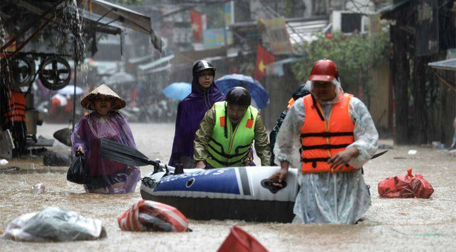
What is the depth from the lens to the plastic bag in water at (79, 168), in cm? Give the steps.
Edges: (78, 151), (78, 184)
True size across the line of sight ≈ 39.0 cm
Size in pixels = 184 - 151 = 33 px
Focal length ≈ 1450 px
Depth = focal length * true size / size in pixels = 1450 * 39.0 / 33 = 1713.6 cm
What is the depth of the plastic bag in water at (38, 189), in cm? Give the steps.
Edges: (30, 189), (45, 189)
True size across the line of sight ≈ 18.7 cm
Size in pixels = 45 - 30 = 15 px
Depth = focal length * true size / size in pixels = 1450 * 18.7 / 15 = 1807.7 cm
